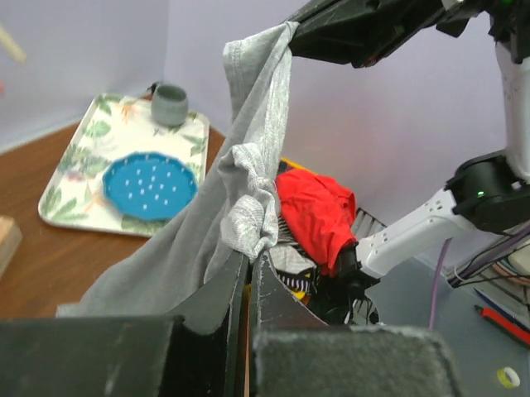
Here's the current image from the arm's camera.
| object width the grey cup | 10 centimeters |
